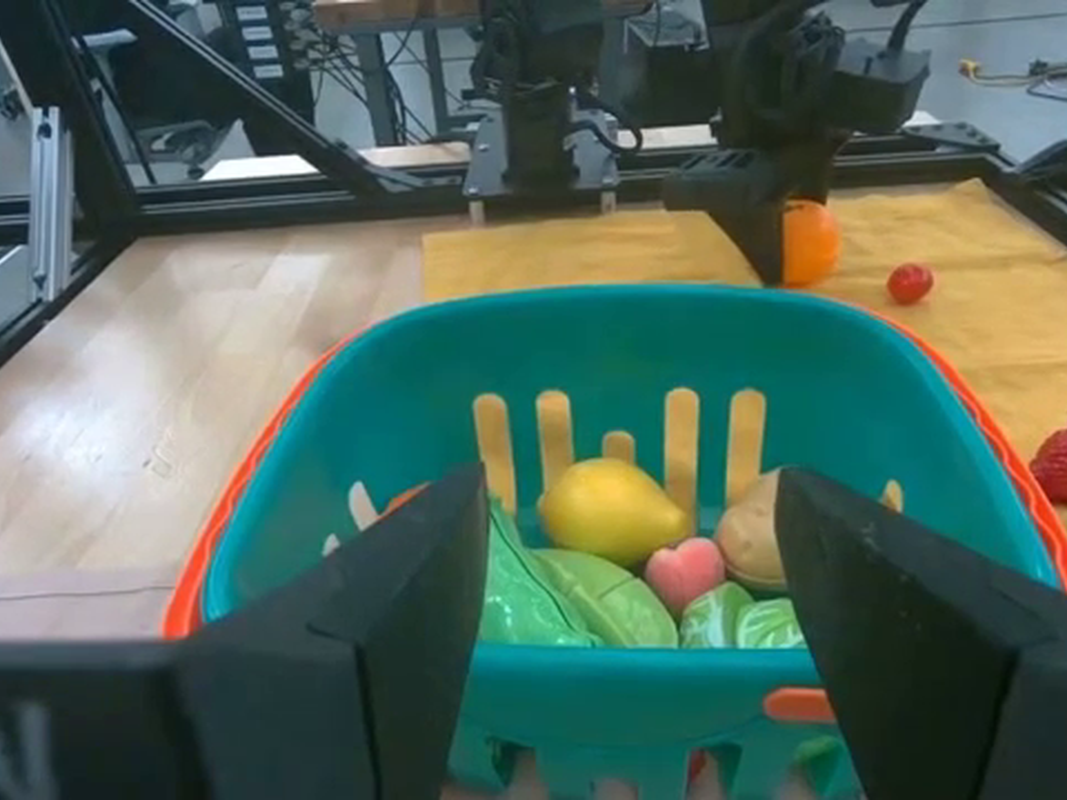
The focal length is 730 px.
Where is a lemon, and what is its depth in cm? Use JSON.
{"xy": [607, 512], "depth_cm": 27.4}
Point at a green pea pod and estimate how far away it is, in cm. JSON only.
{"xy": [712, 612], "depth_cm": 23.4}
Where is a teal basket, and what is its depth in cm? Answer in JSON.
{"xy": [614, 712], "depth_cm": 15.5}
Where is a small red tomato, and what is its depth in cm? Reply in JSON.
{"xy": [910, 281], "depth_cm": 43.6}
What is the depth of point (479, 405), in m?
0.29
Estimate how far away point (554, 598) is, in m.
0.21
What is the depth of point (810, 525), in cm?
9.4
